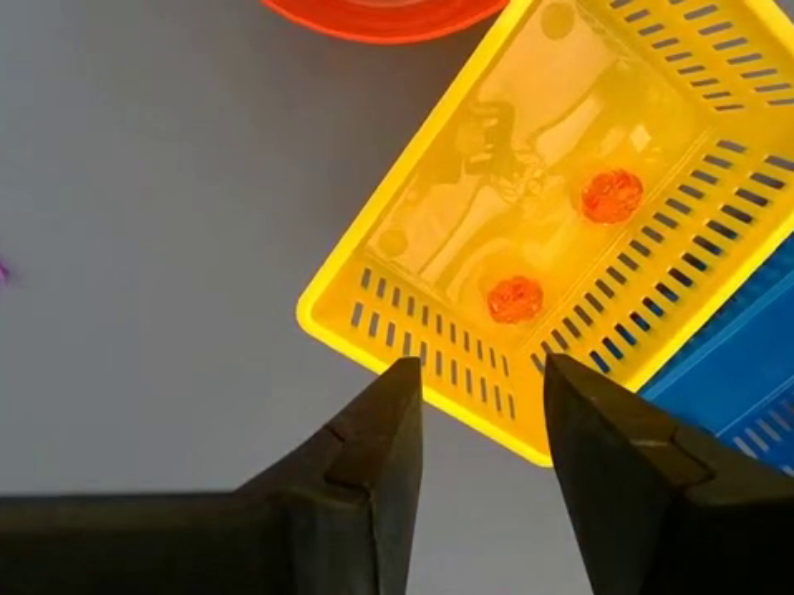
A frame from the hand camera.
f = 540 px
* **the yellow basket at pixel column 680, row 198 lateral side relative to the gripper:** Right
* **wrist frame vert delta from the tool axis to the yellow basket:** Up: 2.0 cm
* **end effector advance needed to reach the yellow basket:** 11.0 cm
